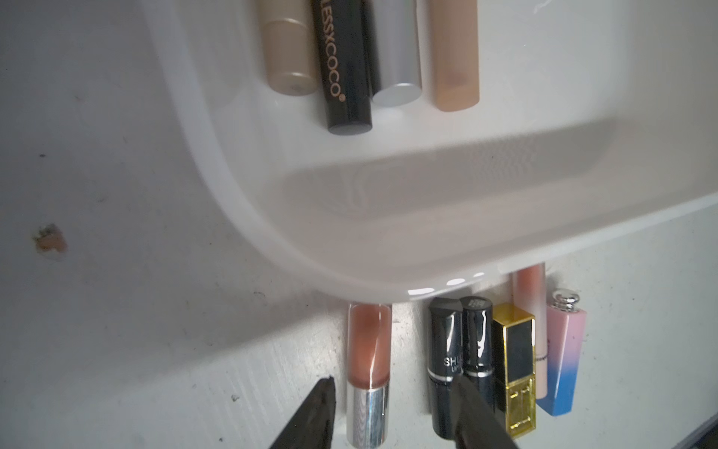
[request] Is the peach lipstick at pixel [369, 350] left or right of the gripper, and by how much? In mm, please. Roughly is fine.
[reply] left 6mm
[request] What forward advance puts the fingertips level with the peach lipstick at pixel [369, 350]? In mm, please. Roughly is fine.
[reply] approx. 28mm
